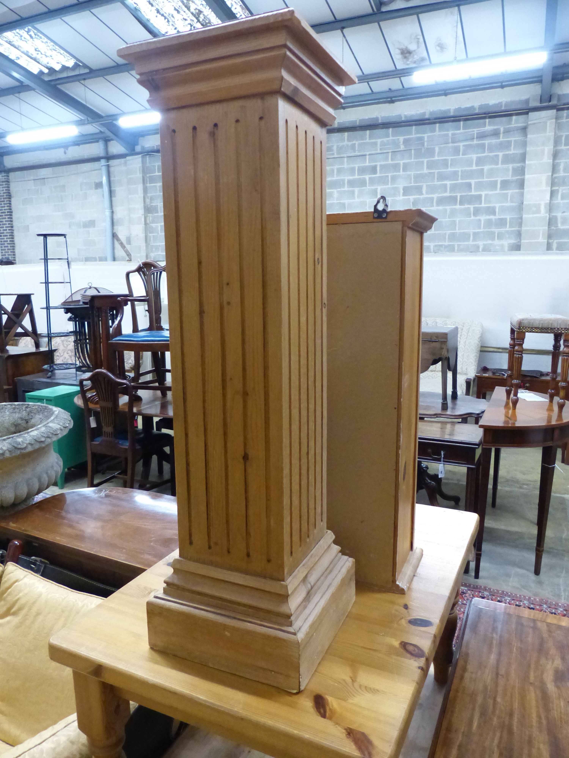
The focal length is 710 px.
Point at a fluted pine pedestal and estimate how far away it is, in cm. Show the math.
Pixel: (247, 346)
Edge pixels: (242, 23), (256, 678)
Apparent size = √((256 − 242)² + (678 − 23)²) = 655 px
Actual size ≈ 110.2 cm
Distance from the camera = focal length × actual size / apparent size = 710 × 110.2 / 655 = 119.5 cm
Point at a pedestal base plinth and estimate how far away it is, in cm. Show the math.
Pixel: (254, 616)
Edge pixels: (148, 627), (350, 607)
Apparent size = √((350 − 148)² + (627 − 607)²) = 203 px
Actual size ≈ 34.7 cm
Distance from the camera = focal length × actual size / apparent size = 710 × 34.7 / 203 = 121.4 cm
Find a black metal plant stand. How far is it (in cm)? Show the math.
Pixel: (48, 299)
Edge pixels: (51, 233), (57, 370)
Apparent size = √((57 − 51)² + (370 − 233)²) = 137 px
Actual size ≈ 91.6 cm
Distance from the camera = focal length × actual size / apparent size = 710 × 91.6 / 137 = 474.7 cm
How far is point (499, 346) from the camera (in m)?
4.517
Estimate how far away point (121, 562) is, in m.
1.740
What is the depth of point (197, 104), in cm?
116.5
